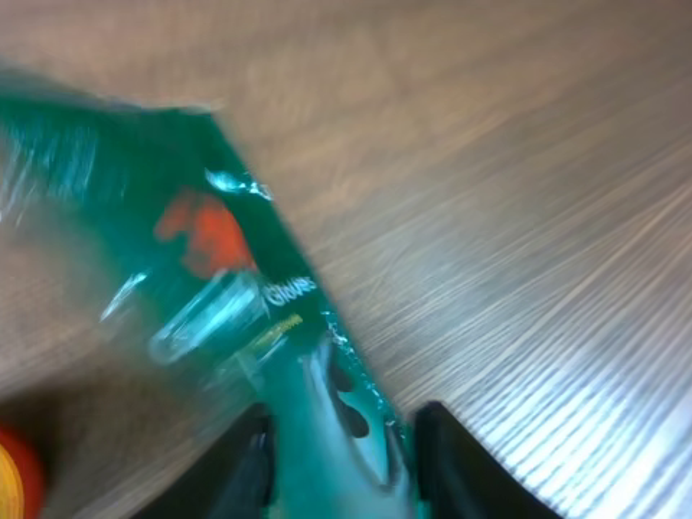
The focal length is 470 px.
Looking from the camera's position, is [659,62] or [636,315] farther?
[659,62]

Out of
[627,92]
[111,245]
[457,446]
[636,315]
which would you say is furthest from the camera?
[627,92]

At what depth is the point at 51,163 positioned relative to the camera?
214mm

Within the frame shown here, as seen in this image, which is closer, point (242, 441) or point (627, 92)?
point (242, 441)

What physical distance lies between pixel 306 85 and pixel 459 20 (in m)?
0.139

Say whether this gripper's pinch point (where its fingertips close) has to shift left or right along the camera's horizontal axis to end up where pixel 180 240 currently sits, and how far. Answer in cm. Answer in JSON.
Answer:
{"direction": "left", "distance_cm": 7.7}

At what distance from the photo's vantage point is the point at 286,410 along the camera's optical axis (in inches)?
8.66

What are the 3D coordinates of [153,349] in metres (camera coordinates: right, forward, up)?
(-0.086, 0.209, -0.040)

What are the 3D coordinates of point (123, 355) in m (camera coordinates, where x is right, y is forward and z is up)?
(-0.097, 0.205, -0.042)

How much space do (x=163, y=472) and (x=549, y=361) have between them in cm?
22.1

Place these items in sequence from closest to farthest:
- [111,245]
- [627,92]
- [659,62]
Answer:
[111,245] < [627,92] < [659,62]

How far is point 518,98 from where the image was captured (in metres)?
0.334

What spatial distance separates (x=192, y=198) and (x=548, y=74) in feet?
0.932

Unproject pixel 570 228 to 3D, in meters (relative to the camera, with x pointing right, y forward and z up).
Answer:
(0.154, 0.318, 0.021)

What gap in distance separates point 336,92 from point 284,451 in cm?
20.1

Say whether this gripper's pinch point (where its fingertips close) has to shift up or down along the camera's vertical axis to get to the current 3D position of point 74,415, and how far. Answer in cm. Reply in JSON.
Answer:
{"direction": "down", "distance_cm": 3.1}

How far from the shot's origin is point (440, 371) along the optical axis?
0.256m

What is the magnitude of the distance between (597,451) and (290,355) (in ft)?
0.655

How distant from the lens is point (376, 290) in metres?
0.256

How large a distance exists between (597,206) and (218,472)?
1.119 ft

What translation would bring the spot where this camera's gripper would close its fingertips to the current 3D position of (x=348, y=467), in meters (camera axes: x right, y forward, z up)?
(0.001, 0.124, -0.064)

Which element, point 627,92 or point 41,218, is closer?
point 41,218

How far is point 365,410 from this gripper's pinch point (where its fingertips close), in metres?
0.142

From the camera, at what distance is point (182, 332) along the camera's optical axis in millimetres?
214

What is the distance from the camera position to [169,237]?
0.712 ft

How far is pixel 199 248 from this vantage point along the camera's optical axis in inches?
8.63

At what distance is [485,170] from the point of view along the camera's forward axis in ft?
1.000
